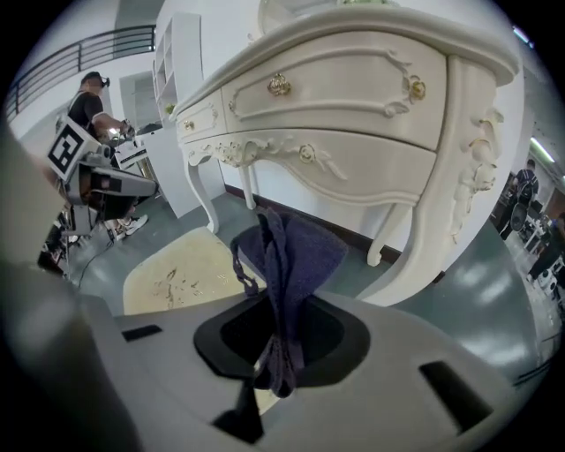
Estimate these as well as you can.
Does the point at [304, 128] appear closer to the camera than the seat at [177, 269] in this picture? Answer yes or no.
Yes
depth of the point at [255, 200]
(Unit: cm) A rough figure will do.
112 centimetres
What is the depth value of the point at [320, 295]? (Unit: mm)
80 millimetres
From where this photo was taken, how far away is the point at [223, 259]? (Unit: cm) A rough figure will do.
22 centimetres
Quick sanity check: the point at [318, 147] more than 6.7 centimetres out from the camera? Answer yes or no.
Yes
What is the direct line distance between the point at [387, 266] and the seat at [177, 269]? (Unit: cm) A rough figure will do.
90 centimetres
